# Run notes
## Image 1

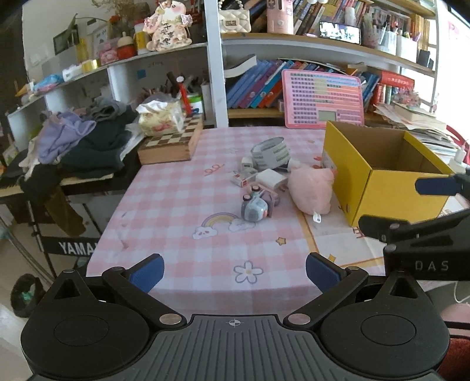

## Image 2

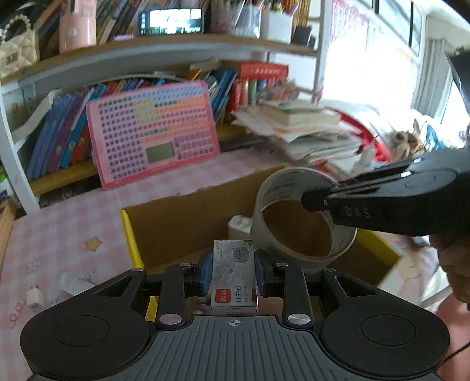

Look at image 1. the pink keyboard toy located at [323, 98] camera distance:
677 mm
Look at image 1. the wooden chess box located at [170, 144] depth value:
544 mm
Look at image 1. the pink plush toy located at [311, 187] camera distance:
342 mm
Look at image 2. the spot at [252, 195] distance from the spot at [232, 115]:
430 mm
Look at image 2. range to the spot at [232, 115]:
660 mm
